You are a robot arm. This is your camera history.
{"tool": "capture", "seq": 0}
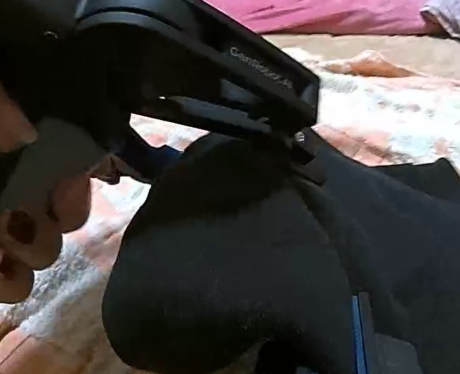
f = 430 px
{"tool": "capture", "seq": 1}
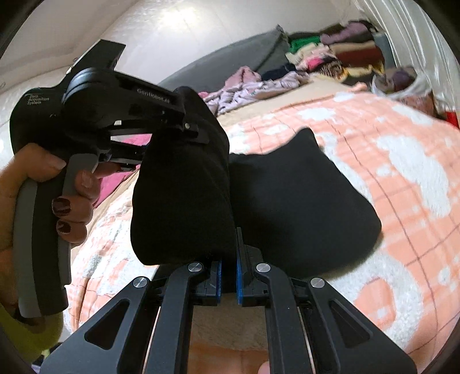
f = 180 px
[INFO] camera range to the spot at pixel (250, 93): 0.86 meters
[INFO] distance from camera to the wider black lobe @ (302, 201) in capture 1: 0.17 meters
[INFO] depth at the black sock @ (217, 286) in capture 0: 0.10 meters
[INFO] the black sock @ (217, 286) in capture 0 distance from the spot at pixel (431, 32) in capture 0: 0.95 meters
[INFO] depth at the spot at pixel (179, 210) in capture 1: 0.10 meters
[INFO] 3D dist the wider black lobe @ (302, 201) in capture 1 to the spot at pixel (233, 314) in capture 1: 0.13 meters
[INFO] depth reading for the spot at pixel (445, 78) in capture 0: 0.57 meters
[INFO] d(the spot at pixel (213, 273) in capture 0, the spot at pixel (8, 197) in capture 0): 0.06 meters
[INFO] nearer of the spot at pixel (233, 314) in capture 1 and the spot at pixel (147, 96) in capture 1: the spot at pixel (147, 96) in capture 1
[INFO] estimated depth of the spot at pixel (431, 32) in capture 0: 0.85 meters
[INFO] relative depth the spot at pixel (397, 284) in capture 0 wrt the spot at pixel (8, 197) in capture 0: 0.08 meters
